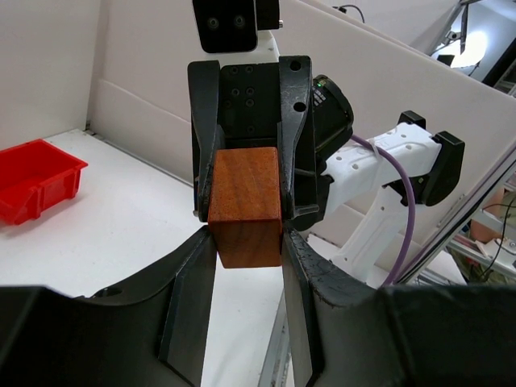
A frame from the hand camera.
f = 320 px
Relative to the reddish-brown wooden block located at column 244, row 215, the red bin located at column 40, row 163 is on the left in the image.
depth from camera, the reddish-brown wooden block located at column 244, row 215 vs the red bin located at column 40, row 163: closer
